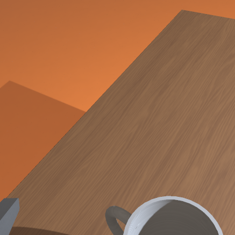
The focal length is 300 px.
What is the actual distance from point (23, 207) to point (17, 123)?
1227 mm

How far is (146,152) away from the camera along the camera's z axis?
0.418 m

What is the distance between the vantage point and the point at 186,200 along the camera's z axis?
239 millimetres

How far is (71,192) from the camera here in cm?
38.7

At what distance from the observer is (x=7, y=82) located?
1779 mm

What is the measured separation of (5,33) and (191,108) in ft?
6.729

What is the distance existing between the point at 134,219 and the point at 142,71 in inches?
13.56

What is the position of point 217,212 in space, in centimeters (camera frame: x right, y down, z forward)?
(11.5, 10.8, 34.7)

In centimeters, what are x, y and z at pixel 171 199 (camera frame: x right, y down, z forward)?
(4.3, 6.5, 24.1)

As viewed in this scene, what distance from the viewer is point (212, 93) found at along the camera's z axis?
18.90 inches

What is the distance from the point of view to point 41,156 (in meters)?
1.369

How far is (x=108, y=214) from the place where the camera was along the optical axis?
0.880 ft

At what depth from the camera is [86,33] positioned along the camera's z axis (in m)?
2.050

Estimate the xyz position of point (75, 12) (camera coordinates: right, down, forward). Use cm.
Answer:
(-31.3, -78.4, 227.8)

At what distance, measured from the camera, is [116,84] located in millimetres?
524

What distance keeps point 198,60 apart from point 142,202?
291mm
